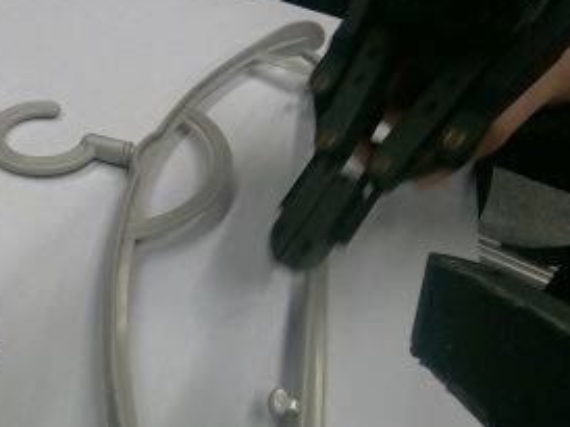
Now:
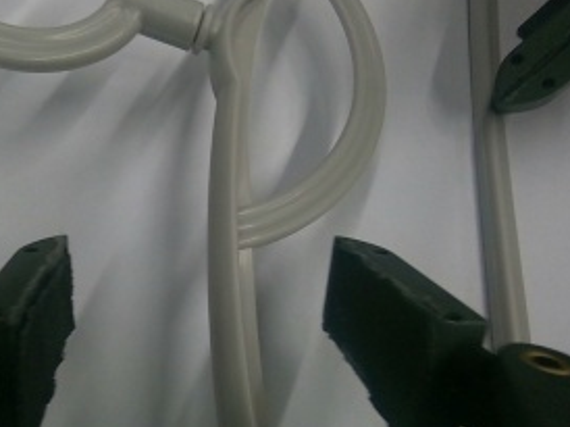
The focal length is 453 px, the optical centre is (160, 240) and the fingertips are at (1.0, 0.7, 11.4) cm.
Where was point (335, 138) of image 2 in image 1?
[196, 191]
